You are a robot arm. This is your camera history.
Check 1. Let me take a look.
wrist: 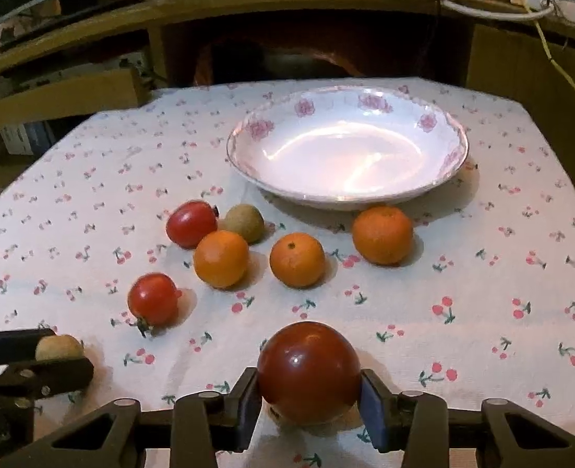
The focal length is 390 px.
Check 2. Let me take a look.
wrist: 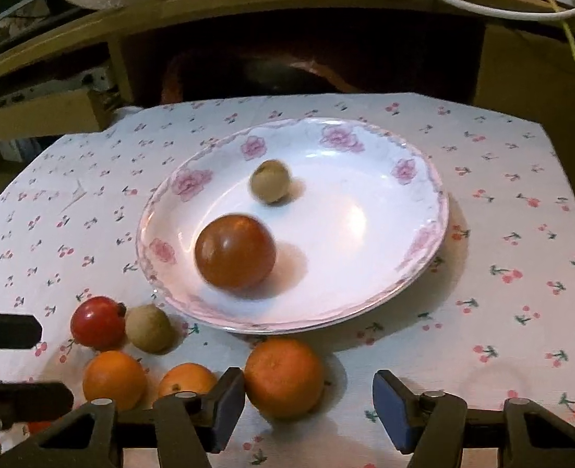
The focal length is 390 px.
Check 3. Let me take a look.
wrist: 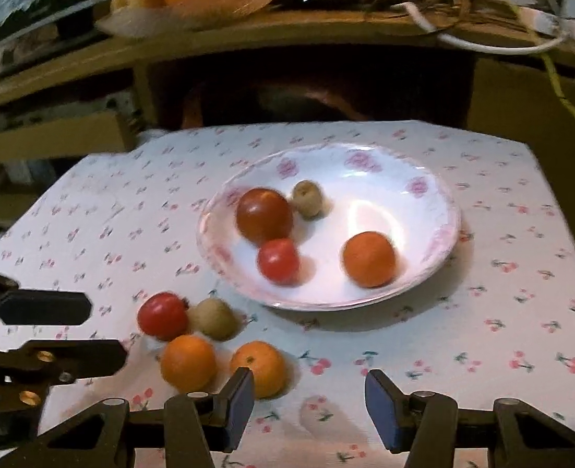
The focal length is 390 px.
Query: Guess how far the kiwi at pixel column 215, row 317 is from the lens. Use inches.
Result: 9.0 in.
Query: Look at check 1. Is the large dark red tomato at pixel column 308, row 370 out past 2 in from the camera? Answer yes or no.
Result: Yes.
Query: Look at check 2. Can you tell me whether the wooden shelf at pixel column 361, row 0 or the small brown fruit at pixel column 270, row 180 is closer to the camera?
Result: The small brown fruit.
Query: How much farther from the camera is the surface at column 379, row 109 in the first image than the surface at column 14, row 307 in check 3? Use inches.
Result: 7.5 in.
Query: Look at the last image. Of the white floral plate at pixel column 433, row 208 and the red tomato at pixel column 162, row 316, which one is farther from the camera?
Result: The white floral plate.
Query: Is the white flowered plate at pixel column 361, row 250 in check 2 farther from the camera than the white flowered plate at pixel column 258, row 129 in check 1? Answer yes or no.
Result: No.
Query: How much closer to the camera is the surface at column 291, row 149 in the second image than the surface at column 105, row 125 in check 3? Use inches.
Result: 6.6 in.
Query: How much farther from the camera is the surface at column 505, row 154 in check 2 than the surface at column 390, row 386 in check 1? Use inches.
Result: 4.4 in.
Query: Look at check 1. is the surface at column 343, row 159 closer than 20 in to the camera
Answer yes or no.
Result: Yes.
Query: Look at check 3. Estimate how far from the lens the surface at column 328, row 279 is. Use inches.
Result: 10.0 in.
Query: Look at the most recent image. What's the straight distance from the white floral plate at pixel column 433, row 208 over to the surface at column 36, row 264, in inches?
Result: 14.1 in.
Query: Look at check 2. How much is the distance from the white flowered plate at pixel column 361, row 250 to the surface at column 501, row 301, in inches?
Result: 3.3 in.
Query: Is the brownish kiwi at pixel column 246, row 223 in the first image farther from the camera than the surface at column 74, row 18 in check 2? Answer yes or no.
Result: No.
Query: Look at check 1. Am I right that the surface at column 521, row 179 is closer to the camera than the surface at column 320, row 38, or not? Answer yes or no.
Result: Yes.
